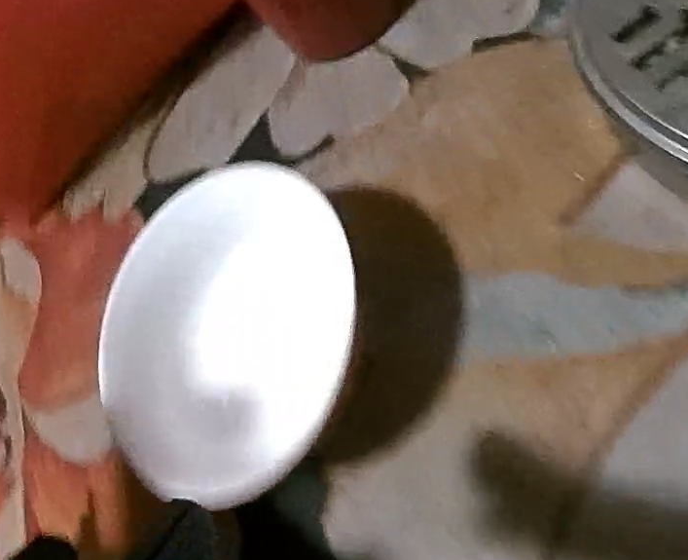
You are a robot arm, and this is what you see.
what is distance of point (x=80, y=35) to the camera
25.9cm

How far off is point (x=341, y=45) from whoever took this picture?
25.9cm

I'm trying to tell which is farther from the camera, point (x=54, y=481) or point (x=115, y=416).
point (x=54, y=481)

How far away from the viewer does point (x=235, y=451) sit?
19.4cm

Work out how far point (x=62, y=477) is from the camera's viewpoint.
28.0cm

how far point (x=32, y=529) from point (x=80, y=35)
25.9cm

